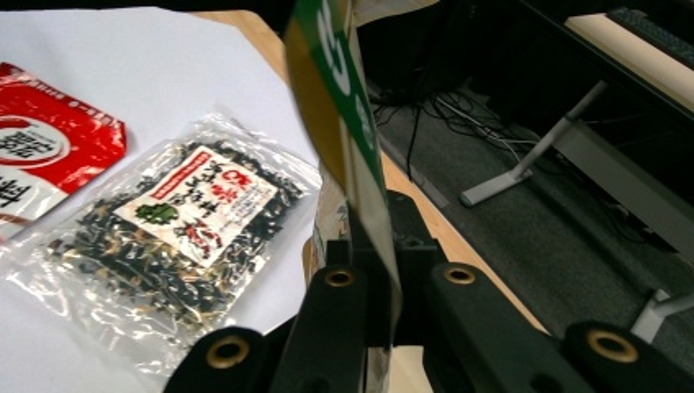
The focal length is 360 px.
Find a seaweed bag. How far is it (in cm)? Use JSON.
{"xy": [143, 269], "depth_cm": 29.1}
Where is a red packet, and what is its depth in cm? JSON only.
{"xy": [61, 138], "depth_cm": 36.4}
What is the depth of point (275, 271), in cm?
35.0
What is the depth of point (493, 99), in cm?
200.8
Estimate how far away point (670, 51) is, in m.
1.006
